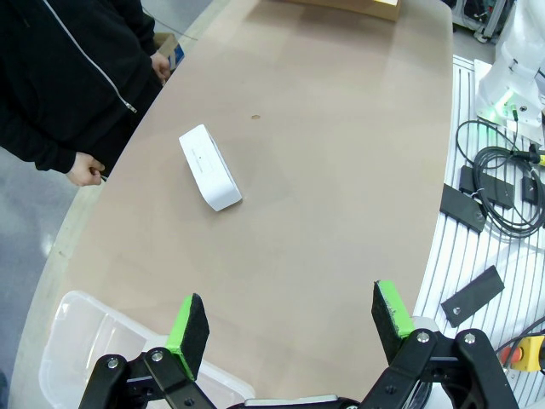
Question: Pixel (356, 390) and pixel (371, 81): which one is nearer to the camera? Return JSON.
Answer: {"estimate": "pixel (356, 390)"}

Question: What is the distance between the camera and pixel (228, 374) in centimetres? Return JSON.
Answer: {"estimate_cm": 40.9}

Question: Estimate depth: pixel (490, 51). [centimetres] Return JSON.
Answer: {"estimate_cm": 165.0}

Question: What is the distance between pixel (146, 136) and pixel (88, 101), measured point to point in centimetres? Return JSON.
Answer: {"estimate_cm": 17.4}

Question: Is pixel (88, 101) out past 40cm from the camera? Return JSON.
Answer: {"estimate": true}

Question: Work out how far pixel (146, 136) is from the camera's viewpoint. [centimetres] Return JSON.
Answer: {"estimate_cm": 58.0}

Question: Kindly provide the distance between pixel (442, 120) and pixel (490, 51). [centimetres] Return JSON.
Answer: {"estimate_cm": 199.3}

